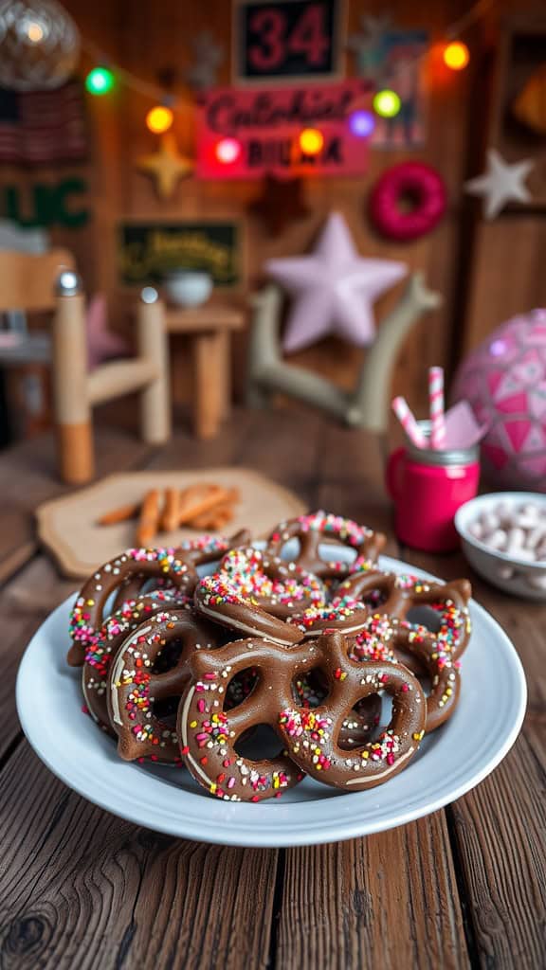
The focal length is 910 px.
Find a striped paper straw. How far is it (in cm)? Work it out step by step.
Position in the image: (436, 407)
Edge pixels: (435, 367), (438, 448)
Size in pixels = √((438 - 435)² + (448 - 367)²) = 81 px
True size ≈ 6.9 cm
Distance = focal length × true size / size in pixels = 910 × 6.9 / 81 = 77.5 cm
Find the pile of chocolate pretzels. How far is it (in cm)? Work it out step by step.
Position in the image: (269, 656)
Edge pixels: (68, 654), (459, 659)
Size in pixels = √((459 - 68)² + (659 - 654)²) = 391 px
True size ≈ 21.1 cm
Distance = focal length × true size / size in pixels = 910 × 21.1 / 391 = 49.1 cm
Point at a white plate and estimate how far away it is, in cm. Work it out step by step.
Position in the image: (297, 805)
Edge pixels: (40, 755), (510, 746)
Size in pixels = √((510 - 40)² + (755 - 746)²) = 470 px
True size ≈ 24.0 cm
Distance = focal length × true size / size in pixels = 910 × 24.0 / 470 = 46.5 cm
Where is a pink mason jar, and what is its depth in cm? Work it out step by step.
Position in the image: (430, 493)
Edge pixels: (419, 548), (427, 422)
Size in pixels = √((427 - 419)² + (548 - 422)²) = 126 px
True size ≈ 10.6 cm
Distance = focal length × true size / size in pixels = 910 × 10.6 / 126 = 76.6 cm
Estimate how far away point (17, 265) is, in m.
0.93
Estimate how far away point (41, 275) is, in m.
0.96
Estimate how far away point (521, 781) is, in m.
0.53
